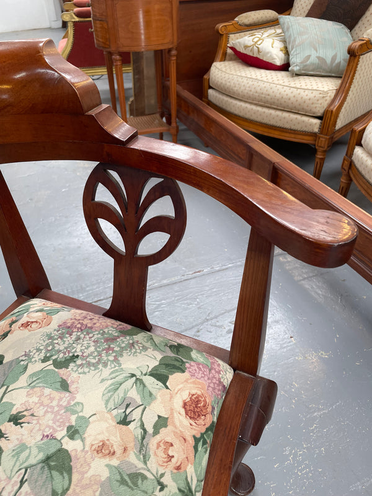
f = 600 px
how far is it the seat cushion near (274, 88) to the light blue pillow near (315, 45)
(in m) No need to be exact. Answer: 0.3
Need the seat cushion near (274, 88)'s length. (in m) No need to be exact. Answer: 0.5
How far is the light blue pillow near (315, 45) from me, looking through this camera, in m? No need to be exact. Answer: 2.6
